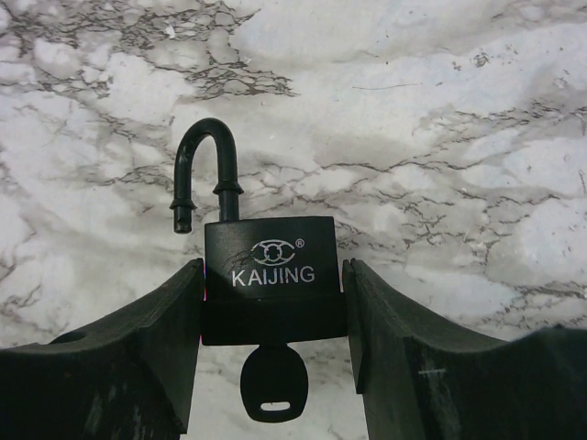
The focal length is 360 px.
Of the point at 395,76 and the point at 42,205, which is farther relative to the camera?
the point at 42,205

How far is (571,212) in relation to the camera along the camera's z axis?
0.601 feet

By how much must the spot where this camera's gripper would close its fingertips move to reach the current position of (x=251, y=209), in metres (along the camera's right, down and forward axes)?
(-0.020, -0.027, 0.063)

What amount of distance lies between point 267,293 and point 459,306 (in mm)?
115

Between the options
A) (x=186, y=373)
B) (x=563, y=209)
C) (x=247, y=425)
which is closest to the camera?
(x=186, y=373)

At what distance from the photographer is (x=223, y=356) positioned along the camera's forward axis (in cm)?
21.2

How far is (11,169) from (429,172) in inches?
10.67

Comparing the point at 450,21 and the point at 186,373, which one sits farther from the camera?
the point at 450,21

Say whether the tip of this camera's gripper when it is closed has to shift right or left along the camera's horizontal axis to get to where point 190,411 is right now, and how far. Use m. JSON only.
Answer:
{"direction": "left", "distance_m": 0.026}

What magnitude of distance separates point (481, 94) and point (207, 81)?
0.158m

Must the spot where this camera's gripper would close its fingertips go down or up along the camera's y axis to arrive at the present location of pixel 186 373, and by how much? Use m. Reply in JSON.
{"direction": "down", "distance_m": 0.024}

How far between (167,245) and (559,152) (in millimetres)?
225

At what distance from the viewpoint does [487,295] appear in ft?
0.620

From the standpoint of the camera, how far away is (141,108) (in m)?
0.227

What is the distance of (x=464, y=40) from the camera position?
0.640 ft

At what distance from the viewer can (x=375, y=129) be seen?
20.1 cm

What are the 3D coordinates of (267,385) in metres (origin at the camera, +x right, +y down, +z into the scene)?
(-0.011, 0.062, 0.136)

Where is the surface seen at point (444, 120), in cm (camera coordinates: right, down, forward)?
(8.1, -5.6, 19.5)

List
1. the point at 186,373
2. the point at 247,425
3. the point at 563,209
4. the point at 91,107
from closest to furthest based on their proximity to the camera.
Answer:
the point at 186,373 < the point at 563,209 < the point at 247,425 < the point at 91,107

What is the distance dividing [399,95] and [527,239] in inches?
4.05

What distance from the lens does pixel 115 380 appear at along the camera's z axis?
6.5 centimetres

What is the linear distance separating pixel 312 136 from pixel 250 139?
0.037 m

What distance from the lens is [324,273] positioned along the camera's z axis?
137 mm

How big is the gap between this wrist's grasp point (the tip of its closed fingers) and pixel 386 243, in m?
0.075

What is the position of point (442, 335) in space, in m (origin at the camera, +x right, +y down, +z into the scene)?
(0.029, 0.023, 0.071)

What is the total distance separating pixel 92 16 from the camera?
23.5 cm

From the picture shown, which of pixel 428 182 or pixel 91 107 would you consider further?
pixel 91 107
